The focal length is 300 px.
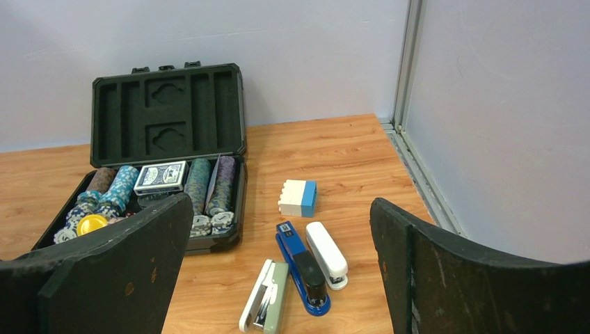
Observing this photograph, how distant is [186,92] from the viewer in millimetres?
658

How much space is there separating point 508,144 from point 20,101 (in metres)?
1.032

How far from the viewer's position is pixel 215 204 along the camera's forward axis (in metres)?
0.511

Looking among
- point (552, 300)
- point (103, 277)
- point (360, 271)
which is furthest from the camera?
point (360, 271)

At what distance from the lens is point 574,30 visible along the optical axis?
0.986 ft

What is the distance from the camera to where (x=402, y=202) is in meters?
0.551

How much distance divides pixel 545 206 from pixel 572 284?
15.84 inches

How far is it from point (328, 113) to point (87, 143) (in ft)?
2.169

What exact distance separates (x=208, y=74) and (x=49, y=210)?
17.17 inches

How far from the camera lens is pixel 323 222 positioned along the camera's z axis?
0.528 metres

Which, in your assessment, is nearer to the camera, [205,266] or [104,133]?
[205,266]

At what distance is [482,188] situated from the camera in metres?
0.470

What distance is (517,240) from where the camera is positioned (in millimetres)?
400

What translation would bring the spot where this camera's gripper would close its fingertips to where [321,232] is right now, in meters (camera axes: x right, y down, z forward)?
(0.052, 0.085, 0.311)

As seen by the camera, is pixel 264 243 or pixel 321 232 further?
pixel 264 243

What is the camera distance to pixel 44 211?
0.609 meters

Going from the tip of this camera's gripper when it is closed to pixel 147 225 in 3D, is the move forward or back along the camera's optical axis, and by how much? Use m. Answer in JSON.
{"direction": "back", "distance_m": 0.046}

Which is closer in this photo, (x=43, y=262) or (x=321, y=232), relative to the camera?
(x=43, y=262)

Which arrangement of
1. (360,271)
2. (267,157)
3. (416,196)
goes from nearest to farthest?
(360,271) → (416,196) → (267,157)

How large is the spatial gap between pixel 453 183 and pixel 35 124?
1.008 m

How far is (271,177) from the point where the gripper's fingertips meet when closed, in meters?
0.488

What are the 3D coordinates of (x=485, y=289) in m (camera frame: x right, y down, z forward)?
(0.039, 0.025, 0.059)

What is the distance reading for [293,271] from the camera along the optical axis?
44.2 cm

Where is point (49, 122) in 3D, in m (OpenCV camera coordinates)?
(-0.635, -0.111, 0.772)

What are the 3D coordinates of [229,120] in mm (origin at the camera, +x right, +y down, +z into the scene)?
(-137, -99, 654)

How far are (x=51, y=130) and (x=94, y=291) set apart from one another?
933 millimetres

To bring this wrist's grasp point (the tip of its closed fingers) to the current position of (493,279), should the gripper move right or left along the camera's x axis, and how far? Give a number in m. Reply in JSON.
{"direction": "right", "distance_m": 0.045}
